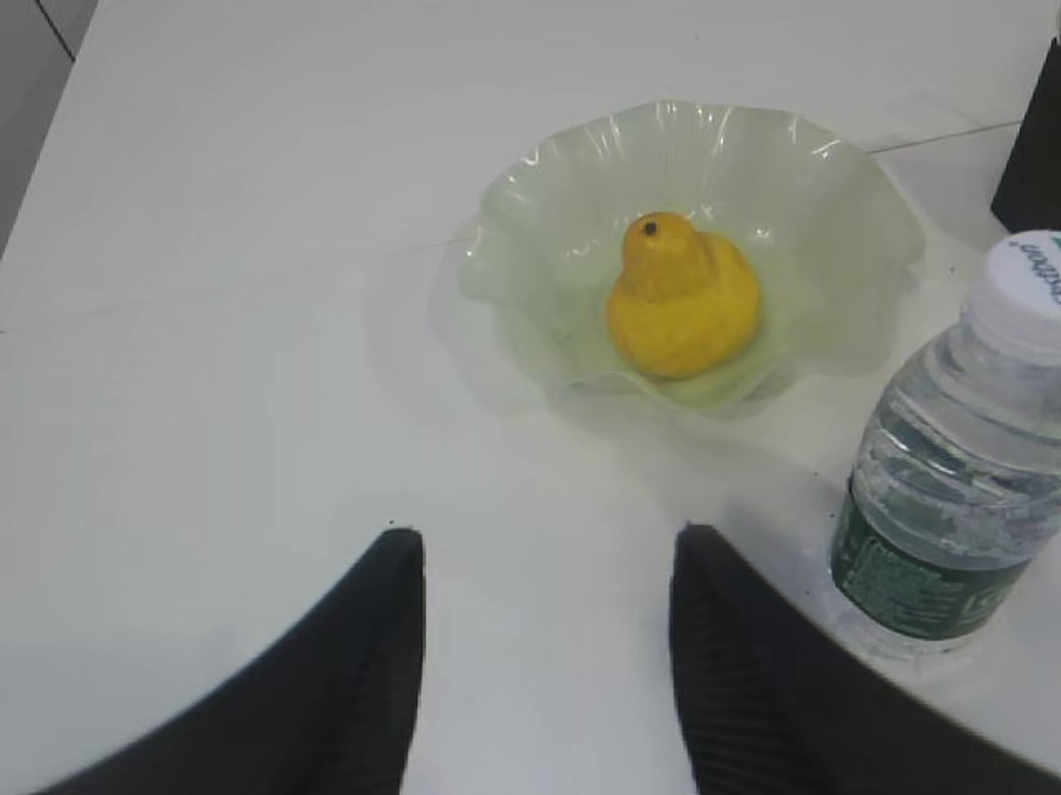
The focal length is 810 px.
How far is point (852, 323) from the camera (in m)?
0.383
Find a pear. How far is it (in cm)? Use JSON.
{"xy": [680, 298], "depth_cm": 37.0}
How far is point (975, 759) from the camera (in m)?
0.066
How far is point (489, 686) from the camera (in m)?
0.329
